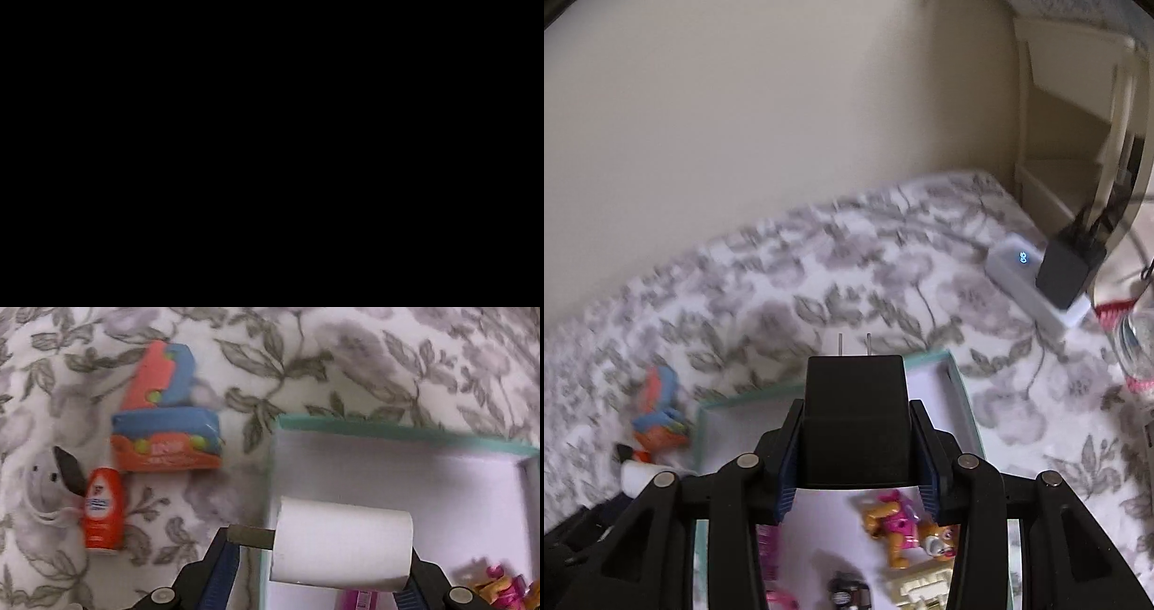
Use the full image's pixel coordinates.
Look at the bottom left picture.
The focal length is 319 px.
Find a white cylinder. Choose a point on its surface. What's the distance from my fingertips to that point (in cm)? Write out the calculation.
Where the fingertips would meet: at (307, 536), depth ≈ 13.1 cm
White cylinder: at (343, 546), depth ≈ 9.0 cm
Forward = object depth - fingertip depth = 9.0 - 13.1 = -4.1 cm
Right of the fingertips ≈ 1.1 cm
Down from the fingertips ≈ -0.7 cm
Straight-line distance = √(forward² + right² + down²) = √((-4.1)² + 1.1² + (-0.7)²) = 4.3 cm
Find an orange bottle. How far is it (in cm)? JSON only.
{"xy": [103, 515], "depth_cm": 16.0}
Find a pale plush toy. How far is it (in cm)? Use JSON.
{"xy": [45, 494], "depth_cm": 17.1}
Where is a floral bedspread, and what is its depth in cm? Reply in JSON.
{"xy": [362, 316], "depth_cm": 28.3}
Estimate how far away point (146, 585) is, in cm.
16.6
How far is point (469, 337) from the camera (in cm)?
30.4
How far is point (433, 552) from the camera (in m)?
0.20
